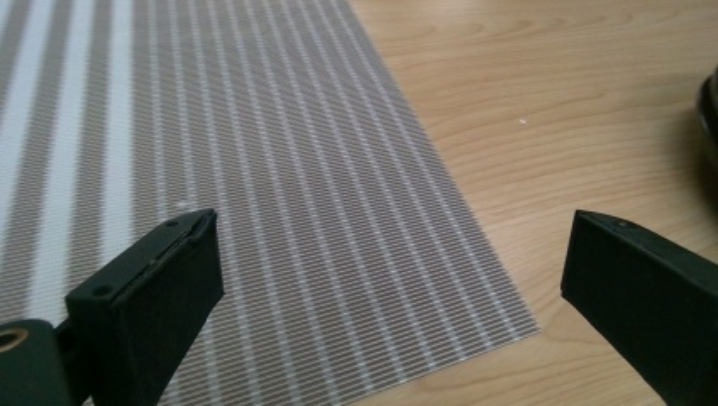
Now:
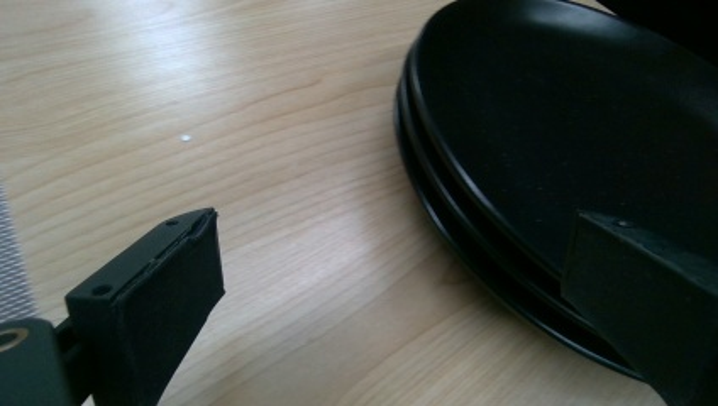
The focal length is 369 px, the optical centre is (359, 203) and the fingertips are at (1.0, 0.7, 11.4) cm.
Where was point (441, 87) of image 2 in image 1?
out of view
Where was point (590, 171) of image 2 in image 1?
out of view
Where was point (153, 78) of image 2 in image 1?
[488, 77]
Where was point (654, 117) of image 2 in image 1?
out of view
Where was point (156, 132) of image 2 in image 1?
[502, 114]
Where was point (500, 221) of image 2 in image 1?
out of view
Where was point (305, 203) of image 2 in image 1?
[617, 181]
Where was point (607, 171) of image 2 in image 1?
out of view
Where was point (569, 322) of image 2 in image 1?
out of view
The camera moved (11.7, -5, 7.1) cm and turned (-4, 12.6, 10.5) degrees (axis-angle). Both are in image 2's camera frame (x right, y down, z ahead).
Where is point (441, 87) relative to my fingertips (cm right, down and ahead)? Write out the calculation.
Same point in image 1: out of view, so can't triangulate
Depth ≈ 18.3 cm
Right of the camera = (x − centre x) × depth / focal length = (441 − 359) × 18.3 / 369 = 4.1 cm
Down from the camera = (y − centre y) × depth / focal length = (87 − 203) × 18.3 / 369 = -5.8 cm
From the fingertips = (right, down, depth) − fingertips = (4.1, -5.8, 18.3) − (1.0, 0.7, 11.4) = (3.1, -6.5, 6.9) cm
Would closing now pinch that exact spot? no
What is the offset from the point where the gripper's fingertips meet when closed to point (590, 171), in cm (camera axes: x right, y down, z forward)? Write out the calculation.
Same point in image 1: out of view, so can't triangulate
Depth ≈ 18.7 cm
Right of the camera = (x − centre x) × depth / focal length = (590 − 359) × 18.7 / 369 = 11.7 cm
Down from the camera = (y − centre y) × depth / focal length = (171 − 203) × 18.7 / 369 = -1.6 cm
From the fingertips = (right, down, depth) − fingertips = (11.7, -1.6, 18.7) − (1.0, 0.7, 11.4) = (10.7, -2.3, 7.3) cm
Would closing now pinch that exact spot? no
